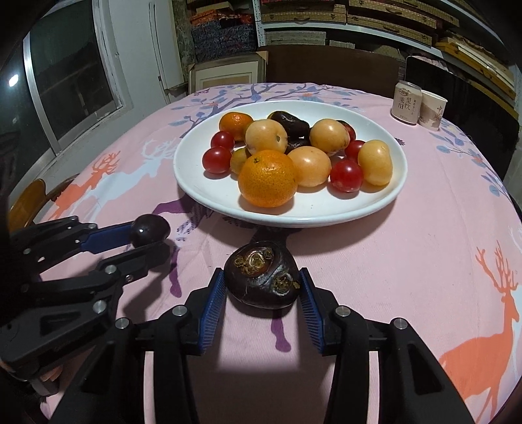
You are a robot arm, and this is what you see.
Operator: Suppose a gust pushed the orange at (267, 181) leftward in the camera's view. Would that bring it nearer to the smooth yellow fruit at (374, 158) side to side?
A. no B. yes
Robot: A.
Operator: As the camera sees it, on which side, left or right, is the orange at (267, 181) free to be touched without a sideways swipe also catching the smooth yellow fruit at (374, 158)?
A. left B. right
Robot: A.
